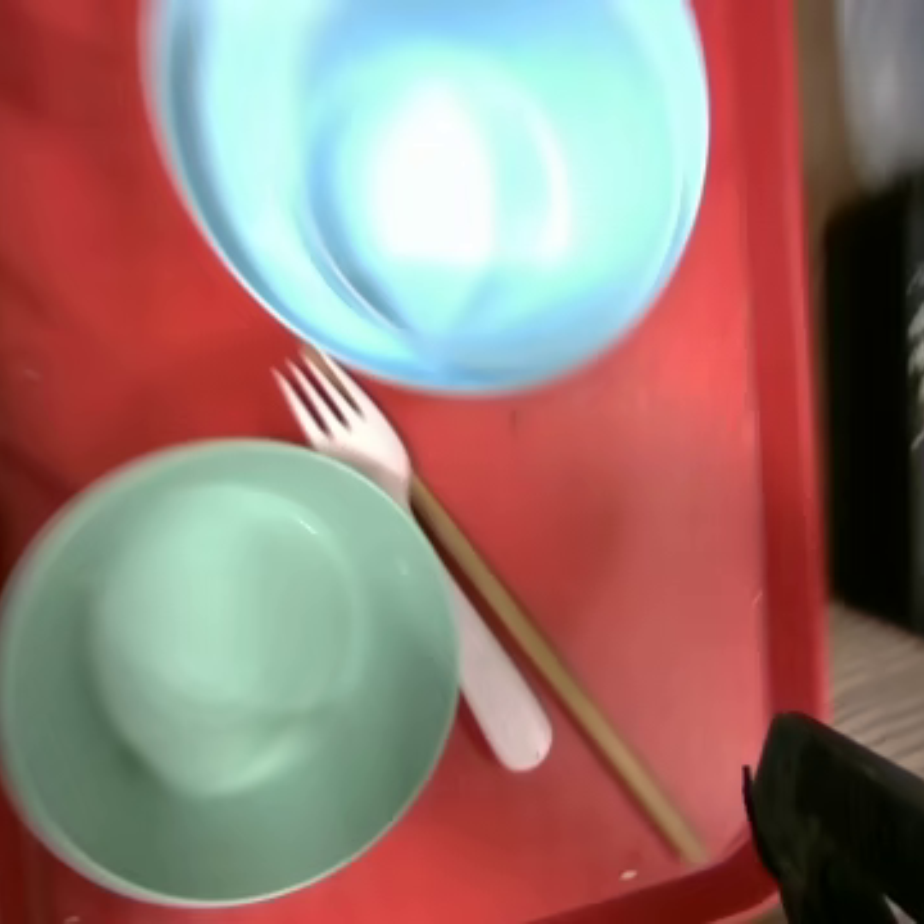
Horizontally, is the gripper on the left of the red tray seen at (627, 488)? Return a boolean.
true
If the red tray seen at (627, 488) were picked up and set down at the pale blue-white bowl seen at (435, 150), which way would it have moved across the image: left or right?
left
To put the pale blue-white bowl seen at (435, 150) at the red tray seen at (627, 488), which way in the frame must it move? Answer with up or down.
down
